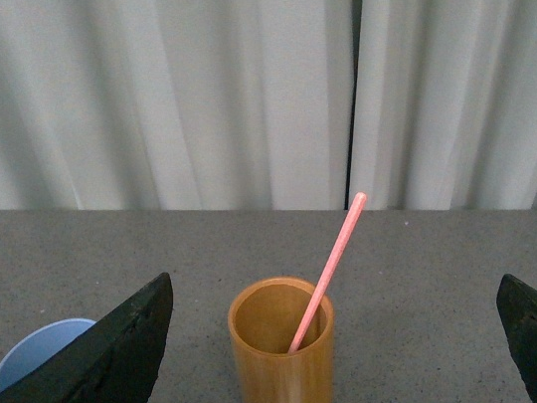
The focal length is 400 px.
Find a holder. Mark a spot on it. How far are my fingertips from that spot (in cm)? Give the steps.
Where the fingertips would meet: at (325, 285), depth ≈ 10.0 cm
Holder: at (279, 355), depth ≈ 27.4 cm
Forward = object depth - fingertip depth = 27.4 - 10.0 = 17.4 cm
Right of the fingertips ≈ -1.8 cm
Down from the fingertips ≈ 8.8 cm
Distance = √(forward² + right² + down²) = √(17.4² + (-1.8)² + 8.8²) = 19.6 cm
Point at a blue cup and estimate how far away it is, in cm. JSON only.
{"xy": [32, 351], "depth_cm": 32.3}
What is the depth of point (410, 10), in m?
0.52
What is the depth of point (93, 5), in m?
0.54
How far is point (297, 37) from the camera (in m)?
0.52
